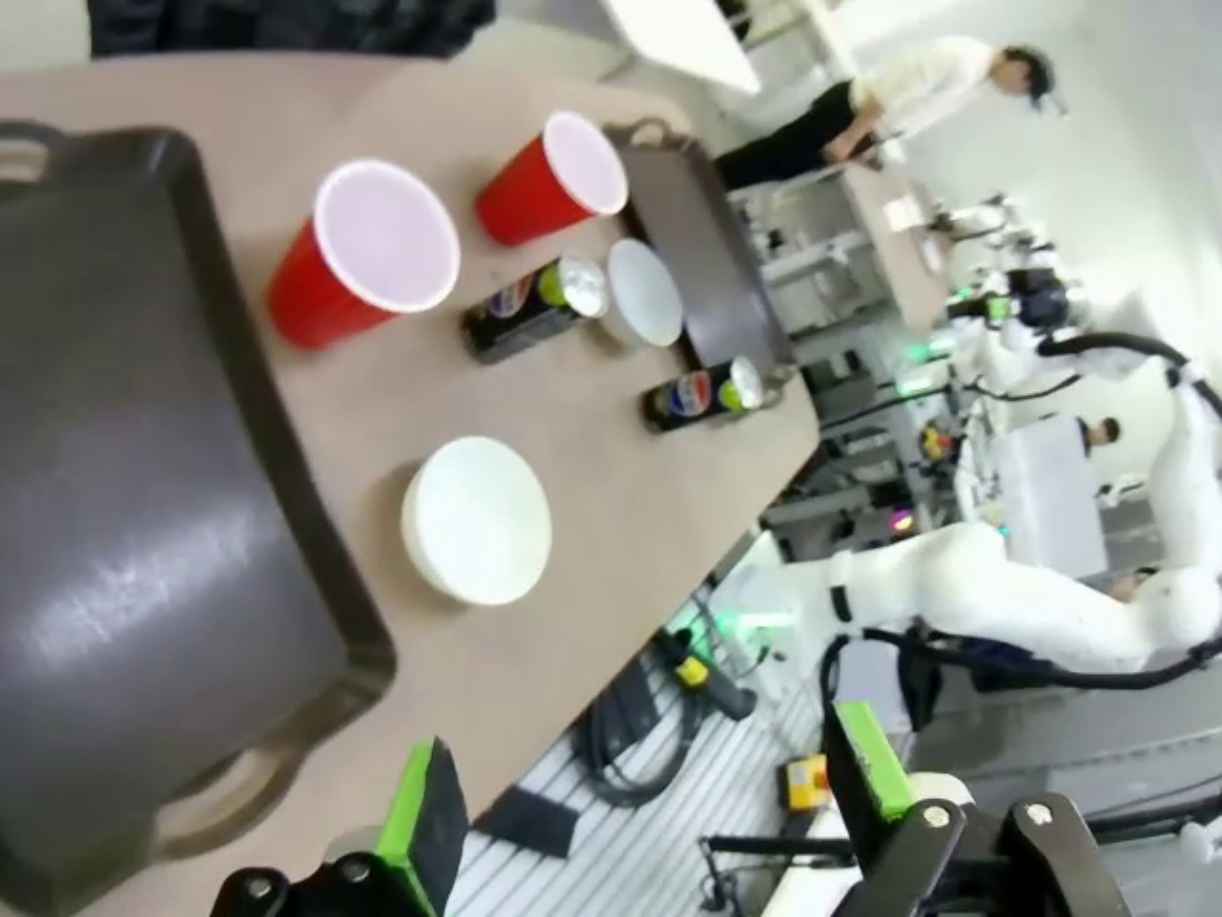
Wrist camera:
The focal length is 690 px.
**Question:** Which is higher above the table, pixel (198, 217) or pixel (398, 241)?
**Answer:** pixel (398, 241)

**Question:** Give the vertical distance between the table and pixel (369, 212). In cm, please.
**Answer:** 7.6 centimetres

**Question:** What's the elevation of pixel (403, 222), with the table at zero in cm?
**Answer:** 8.4 centimetres

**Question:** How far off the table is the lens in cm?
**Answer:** 39.6 centimetres

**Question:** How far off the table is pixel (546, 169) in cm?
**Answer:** 9.8 centimetres

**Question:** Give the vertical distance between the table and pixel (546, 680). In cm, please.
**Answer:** 0.0 centimetres

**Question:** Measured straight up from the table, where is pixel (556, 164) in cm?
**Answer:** 10.5 centimetres

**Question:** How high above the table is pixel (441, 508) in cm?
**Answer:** 4.7 centimetres

